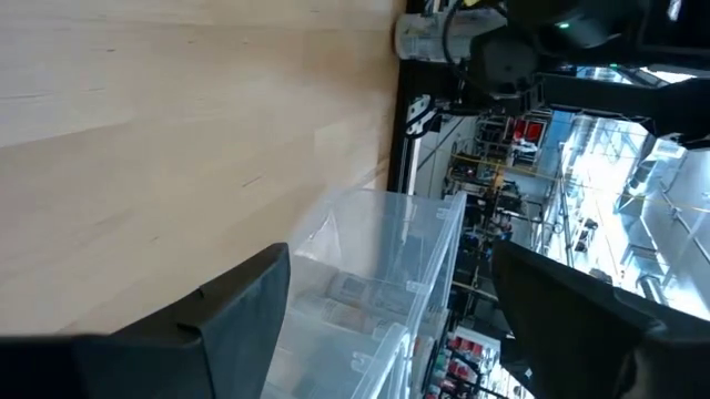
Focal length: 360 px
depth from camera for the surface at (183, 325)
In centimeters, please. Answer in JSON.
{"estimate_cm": 6.0}
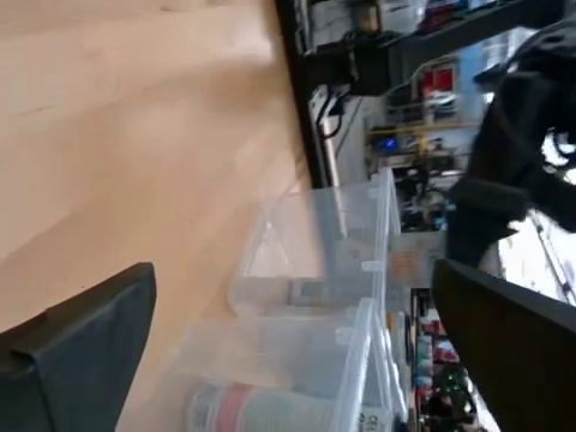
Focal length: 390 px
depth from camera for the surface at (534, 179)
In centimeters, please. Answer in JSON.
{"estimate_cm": 38.1}
